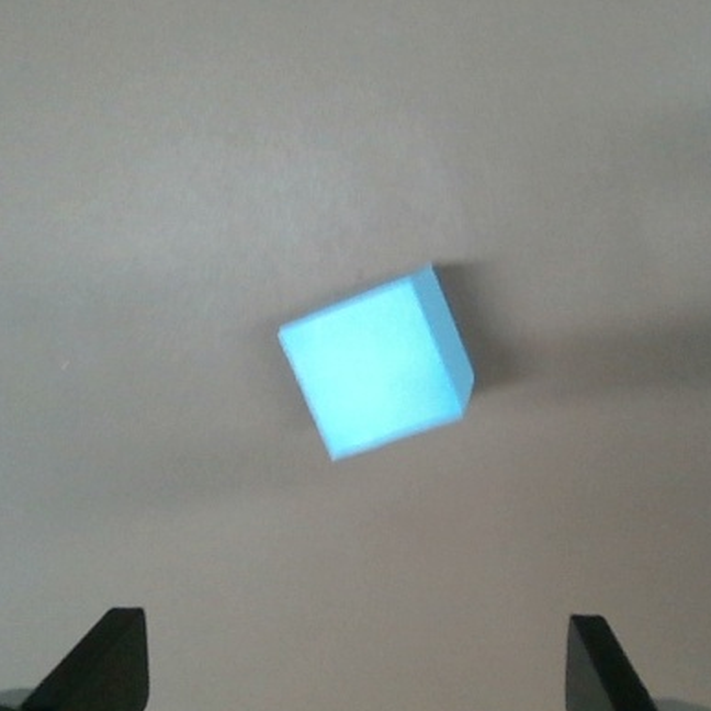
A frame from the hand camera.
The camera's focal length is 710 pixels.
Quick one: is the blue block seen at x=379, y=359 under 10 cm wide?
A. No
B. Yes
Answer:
B
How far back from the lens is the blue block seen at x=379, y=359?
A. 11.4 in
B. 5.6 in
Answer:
A
